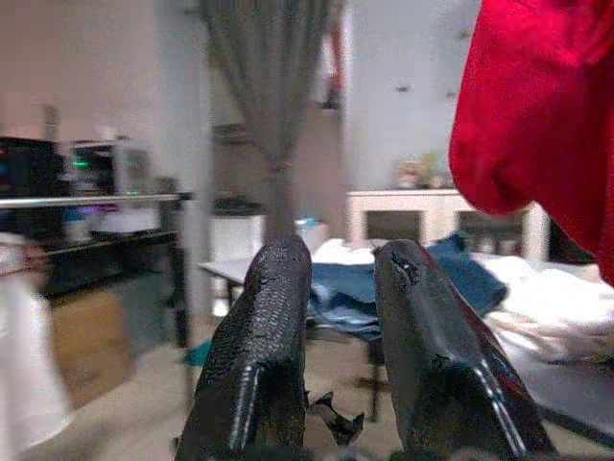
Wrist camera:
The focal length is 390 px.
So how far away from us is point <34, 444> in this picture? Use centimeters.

97.5 cm

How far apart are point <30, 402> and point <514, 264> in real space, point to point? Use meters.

1.181 m

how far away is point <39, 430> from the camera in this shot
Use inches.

38.8 in

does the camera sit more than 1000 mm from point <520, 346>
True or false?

false

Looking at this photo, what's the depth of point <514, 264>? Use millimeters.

789 mm

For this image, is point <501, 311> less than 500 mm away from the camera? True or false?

false

